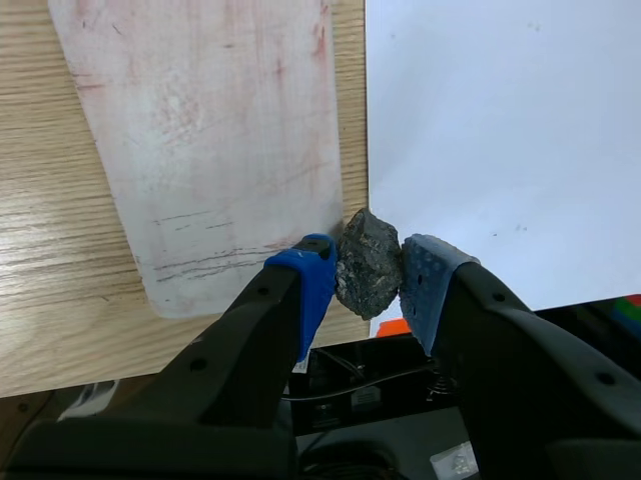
the dark grey mineral major axis length = 4 cm
the white paper at column 504, row 102 ↔ the dark grey mineral at column 368, row 267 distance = 7 cm
the dark grey mineral_width = 2 cm
